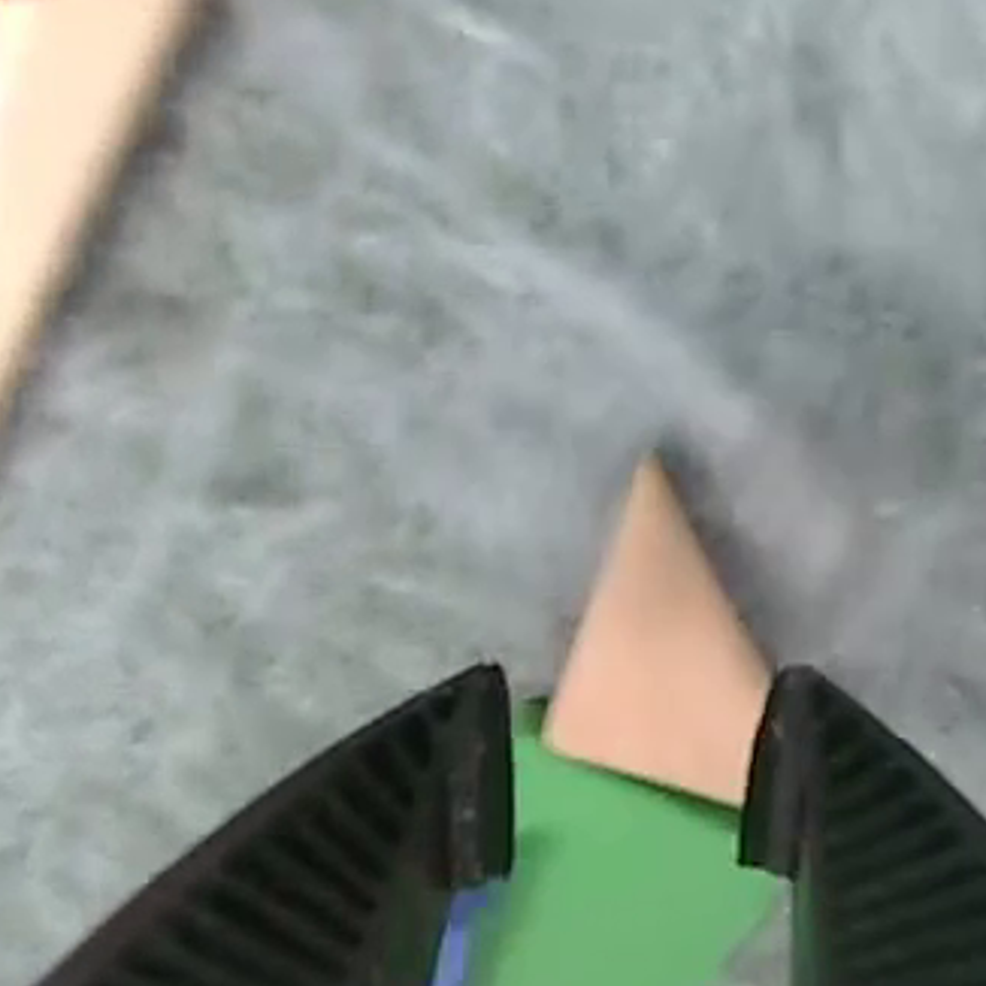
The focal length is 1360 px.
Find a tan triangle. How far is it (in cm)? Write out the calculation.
Position in the image: (654, 630)
Endpoints: (587, 599), (765, 658)
Apparent span = √((765 - 587)² + (658 - 599)²) = 188 px
True span ≈ 2.1 cm
Depth = focal length · true span / apparent span = 1360 · 2.1 / 188 = 15.2 cm
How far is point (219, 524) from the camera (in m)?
0.152
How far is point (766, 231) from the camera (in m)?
0.135
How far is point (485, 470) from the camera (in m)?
0.148
